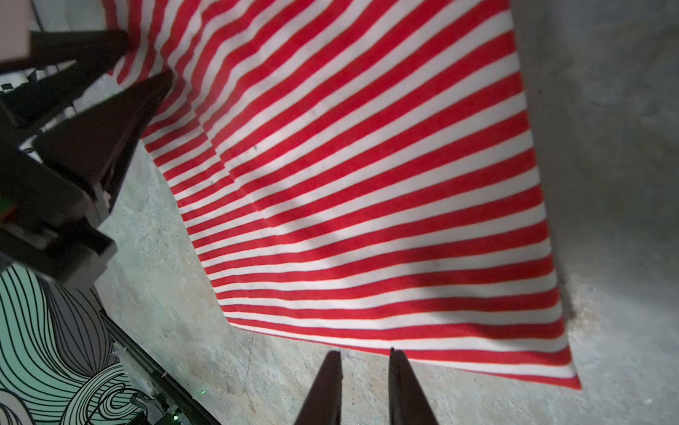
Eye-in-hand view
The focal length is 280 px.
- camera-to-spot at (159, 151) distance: 20.0 centimetres
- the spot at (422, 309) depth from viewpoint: 12.0 centimetres
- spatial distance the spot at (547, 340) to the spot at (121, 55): 23.8 centimetres
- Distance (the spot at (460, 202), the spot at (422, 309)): 4.9 centimetres
